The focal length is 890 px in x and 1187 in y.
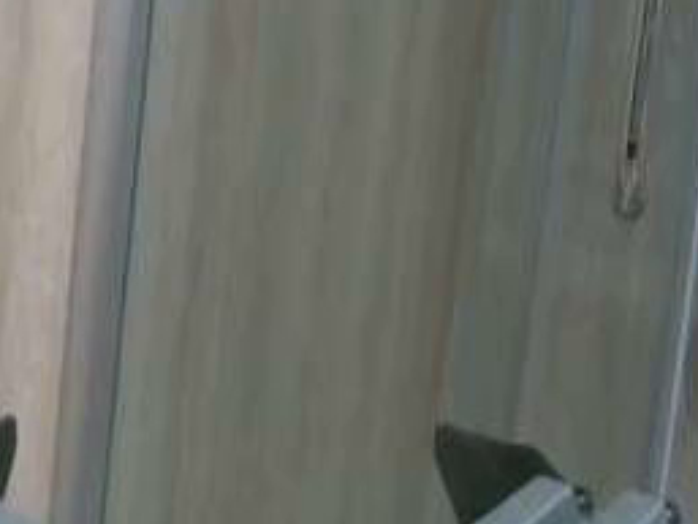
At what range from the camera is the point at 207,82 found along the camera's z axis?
690mm

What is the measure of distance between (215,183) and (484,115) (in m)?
0.216

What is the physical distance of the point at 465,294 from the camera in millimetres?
602

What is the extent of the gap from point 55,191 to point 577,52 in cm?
40.2

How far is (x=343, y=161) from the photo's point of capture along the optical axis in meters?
0.640

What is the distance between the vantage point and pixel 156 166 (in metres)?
0.713

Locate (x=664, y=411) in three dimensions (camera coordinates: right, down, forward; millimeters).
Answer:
(181, 64, 569)

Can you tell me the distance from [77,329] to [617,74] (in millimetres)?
437

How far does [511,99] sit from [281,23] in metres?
0.180

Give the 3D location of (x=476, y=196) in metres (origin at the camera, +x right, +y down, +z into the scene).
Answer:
(0.080, -0.033, 0.596)

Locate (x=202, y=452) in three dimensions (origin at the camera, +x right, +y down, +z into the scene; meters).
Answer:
(-0.118, 0.113, 0.703)

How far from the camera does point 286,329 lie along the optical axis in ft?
2.183

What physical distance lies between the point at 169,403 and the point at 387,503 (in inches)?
7.59

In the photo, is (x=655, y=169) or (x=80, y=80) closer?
(x=655, y=169)

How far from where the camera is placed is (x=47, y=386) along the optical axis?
719 millimetres

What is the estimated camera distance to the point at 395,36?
24.37 inches

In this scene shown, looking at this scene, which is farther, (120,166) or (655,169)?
(120,166)

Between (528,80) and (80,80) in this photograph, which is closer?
(528,80)

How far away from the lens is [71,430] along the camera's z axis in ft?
2.380

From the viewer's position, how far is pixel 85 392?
28.33 inches

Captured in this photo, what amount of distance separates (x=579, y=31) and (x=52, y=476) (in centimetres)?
49.3
